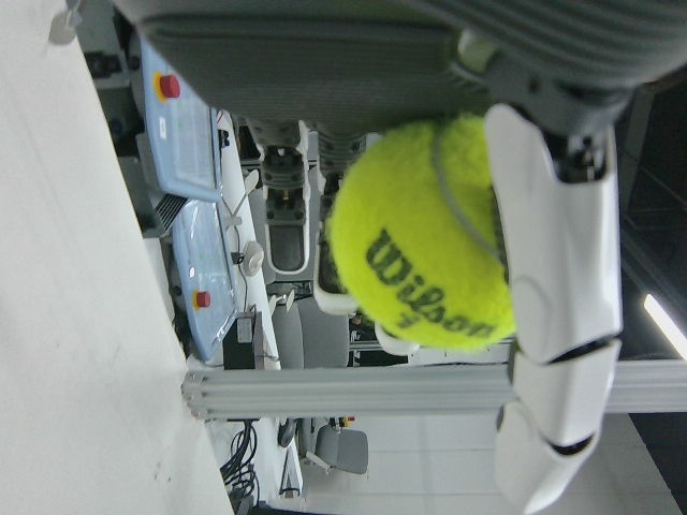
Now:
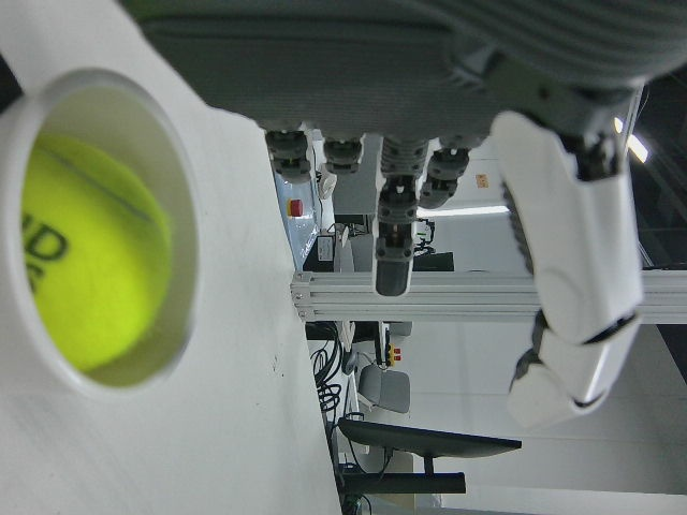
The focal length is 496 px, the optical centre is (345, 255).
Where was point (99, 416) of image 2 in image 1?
out of view
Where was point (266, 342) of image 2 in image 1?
[145, 452]
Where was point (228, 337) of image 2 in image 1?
[86, 461]
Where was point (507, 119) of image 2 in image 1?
on the gripper
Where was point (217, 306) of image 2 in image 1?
[70, 433]
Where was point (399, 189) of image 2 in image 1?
moved
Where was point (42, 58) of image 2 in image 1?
out of view
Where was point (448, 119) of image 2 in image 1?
on the gripper
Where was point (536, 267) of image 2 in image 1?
on the gripper
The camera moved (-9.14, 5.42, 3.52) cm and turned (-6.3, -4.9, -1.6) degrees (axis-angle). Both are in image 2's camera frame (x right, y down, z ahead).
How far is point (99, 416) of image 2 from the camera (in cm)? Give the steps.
In image 1: out of view, so can't triangulate
Depth ≈ 26.3 cm
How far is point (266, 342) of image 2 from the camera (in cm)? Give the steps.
In image 1: (145, 452)
Lens distortion: small
Corrected for the turn = (145, 452) rotated by (6.3, 4.9, 1.6) degrees = (195, 382)
Disparity in x = 195 - 266 = -71 px
Pixels from centre = 195 - 345 = -150 px
Depth = (focal length · move right - pixels from centre · move ahead) / disparity = (496 · (-9.14) - (-150) · 3.52) / (-71) = (-4533.44 - (-528)) / (-71) = -4005.44 / (-71) = 56.4 cm
